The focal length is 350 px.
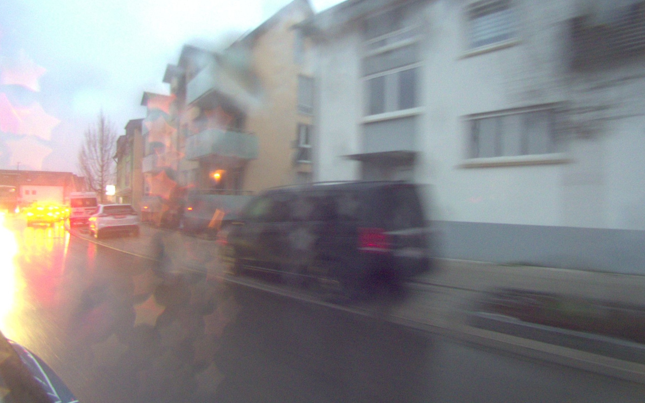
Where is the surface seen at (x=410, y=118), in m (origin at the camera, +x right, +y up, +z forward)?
(2.53, 2.30, 10.09)

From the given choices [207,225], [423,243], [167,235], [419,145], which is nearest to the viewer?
[423,243]

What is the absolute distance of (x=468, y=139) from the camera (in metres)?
9.06

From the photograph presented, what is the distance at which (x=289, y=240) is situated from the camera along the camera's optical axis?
6192 millimetres

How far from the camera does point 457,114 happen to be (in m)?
9.12

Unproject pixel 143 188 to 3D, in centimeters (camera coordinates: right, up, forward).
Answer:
(-1522, 110, 3021)

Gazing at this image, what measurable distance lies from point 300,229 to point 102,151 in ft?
68.6

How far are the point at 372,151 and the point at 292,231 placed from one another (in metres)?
5.63

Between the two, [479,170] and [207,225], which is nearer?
[479,170]

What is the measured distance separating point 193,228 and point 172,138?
714cm

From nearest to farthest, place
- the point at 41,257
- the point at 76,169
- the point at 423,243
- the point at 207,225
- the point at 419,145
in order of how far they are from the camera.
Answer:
the point at 423,243
the point at 419,145
the point at 41,257
the point at 207,225
the point at 76,169

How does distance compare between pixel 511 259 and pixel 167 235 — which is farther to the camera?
pixel 167 235

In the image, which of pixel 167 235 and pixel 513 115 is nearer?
pixel 513 115

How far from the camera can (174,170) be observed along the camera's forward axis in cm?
2271

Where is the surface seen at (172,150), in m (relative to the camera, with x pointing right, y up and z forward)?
(-9.80, 3.22, 23.12)

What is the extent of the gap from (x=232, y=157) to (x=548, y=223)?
12.6m

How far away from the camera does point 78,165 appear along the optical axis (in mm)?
21145

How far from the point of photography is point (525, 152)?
26.8ft

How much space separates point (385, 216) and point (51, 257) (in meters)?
11.7

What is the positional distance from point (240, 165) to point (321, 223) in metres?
13.4

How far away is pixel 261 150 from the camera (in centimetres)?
1838

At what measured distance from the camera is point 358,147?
1117 centimetres

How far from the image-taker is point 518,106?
26.9ft
